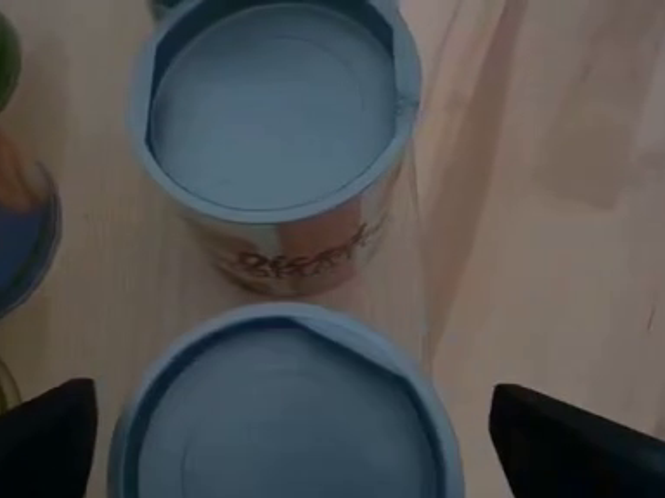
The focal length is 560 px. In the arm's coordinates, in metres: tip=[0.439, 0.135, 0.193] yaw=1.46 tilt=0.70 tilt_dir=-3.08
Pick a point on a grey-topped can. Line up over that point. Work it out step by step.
Grey-topped can: pixel (288, 459)
Where the gripper would land: (308, 414)
Offset right in the image ≈ -0.003 m
Offset up in the image ≈ -0.009 m
Image right, in the arm's axes = (cos(yaw), sin(yaw)) = (cos(1.46), sin(1.46)) = (0.111, 0.994)
Image up, in the arm's axes = (-sin(yaw), cos(yaw)) = (-0.994, 0.111)
Move = offset right · image right + offset up · image up = -0.003 · (0.111, 0.994) + (-0.009) · (-0.994, 0.111) = (0.009, -0.004) m
Target = tip + move = (0.439, 0.135) + (0.009, -0.004) = (0.448, 0.131) m
Distance to move = √(0.009² + (-0.004)²) = 0.010 m
Already lined up (within 0.02 m)? 0.010 < 0.02, so yes
